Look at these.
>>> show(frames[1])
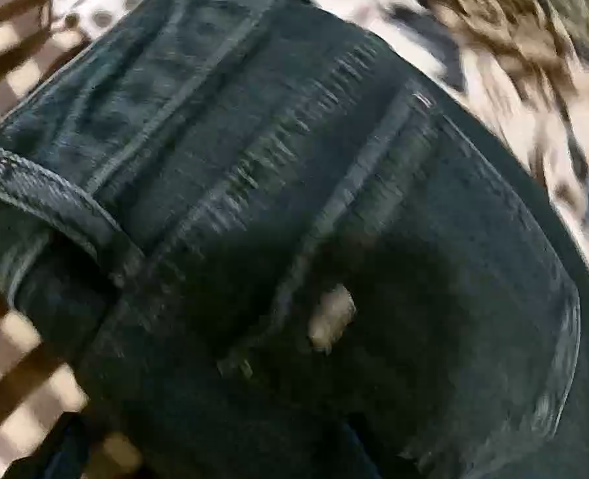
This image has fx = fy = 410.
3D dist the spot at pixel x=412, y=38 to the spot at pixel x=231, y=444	21 centimeters
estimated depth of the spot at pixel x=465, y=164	15 centimeters
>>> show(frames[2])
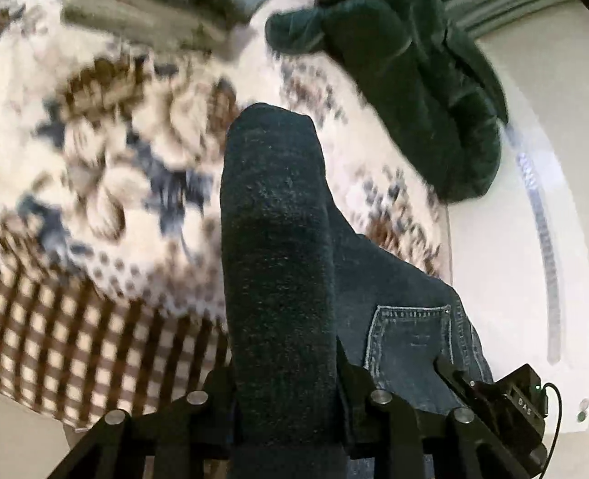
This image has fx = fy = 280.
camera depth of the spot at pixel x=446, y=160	74 centimeters
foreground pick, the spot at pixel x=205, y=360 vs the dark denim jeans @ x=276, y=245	the dark denim jeans @ x=276, y=245
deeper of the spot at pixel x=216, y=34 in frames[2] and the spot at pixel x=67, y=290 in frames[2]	the spot at pixel x=216, y=34 in frames[2]
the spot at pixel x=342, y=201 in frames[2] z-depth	48 centimeters
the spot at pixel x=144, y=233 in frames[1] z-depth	11 centimeters
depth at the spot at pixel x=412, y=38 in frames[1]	19 centimeters
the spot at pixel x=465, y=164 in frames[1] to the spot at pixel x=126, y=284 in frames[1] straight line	13 centimeters
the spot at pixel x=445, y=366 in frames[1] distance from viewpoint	12 centimeters
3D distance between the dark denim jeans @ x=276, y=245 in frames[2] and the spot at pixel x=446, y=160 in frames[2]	85 centimeters
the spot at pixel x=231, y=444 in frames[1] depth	10 centimeters
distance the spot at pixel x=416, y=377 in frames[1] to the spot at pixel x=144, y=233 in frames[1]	10 centimeters
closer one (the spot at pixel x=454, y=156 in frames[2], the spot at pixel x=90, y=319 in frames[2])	the spot at pixel x=90, y=319 in frames[2]
